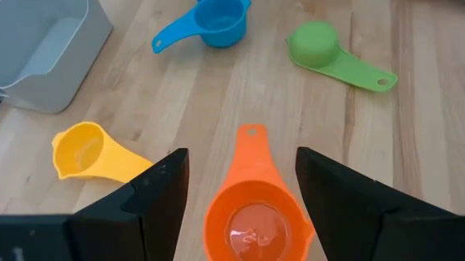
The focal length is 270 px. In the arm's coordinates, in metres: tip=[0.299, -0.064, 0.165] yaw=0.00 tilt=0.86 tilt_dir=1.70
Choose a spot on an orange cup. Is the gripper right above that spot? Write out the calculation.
Orange cup: at (257, 222)
Going straight down, the gripper lands at: (255, 219)
Gap right in the picture ≈ 0.002 m
Gap up in the picture ≈ -0.002 m
Picture right, in the arm's axes = (cos(yaw), sin(yaw)) = (cos(0.00), sin(0.00)) = (1.000, 0.000)
Picture up, in the arm's axes = (-sin(yaw), cos(yaw)) = (0.000, 1.000)
Move = gap right × picture right + gap up × picture up = 0.002 × (1.000, 0.000) + (-0.002) × (0.000, 1.000) = (0.002, -0.002) m
Goal = tip + move = (0.299, -0.064) + (0.002, -0.002) = (0.301, -0.066) m
Length of the move = √(0.002² + (-0.002)²) = 0.003 m
Lined up (within 0.02 m)? 0.003 < 0.02, so yes
